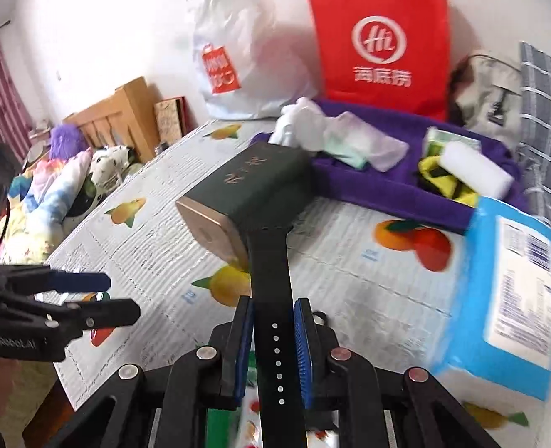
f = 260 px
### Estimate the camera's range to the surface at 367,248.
I'd say 0.230 meters.

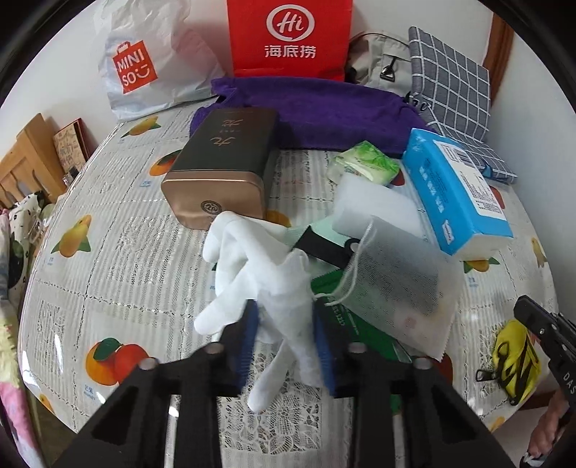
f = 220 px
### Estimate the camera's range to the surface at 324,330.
I'd say 0.090 meters.

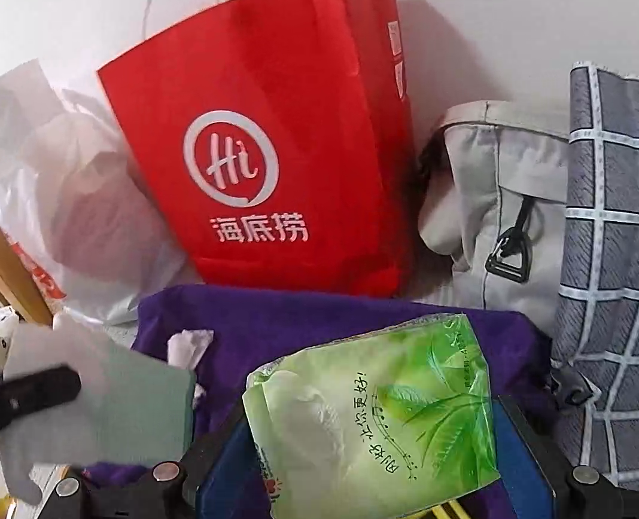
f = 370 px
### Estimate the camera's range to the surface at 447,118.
I'd say 0.239 meters.

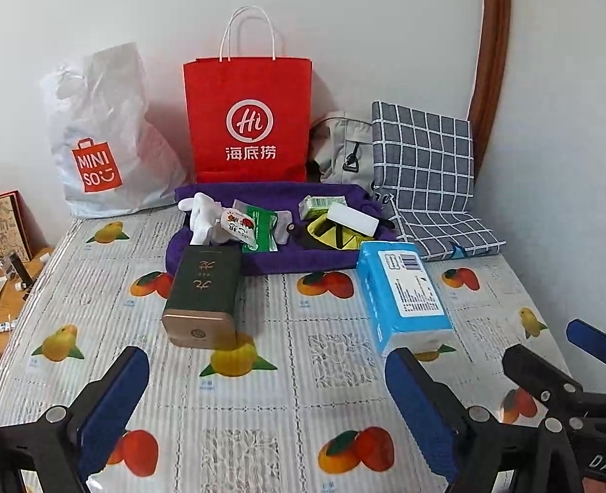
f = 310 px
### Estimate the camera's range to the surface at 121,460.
I'd say 0.211 meters.

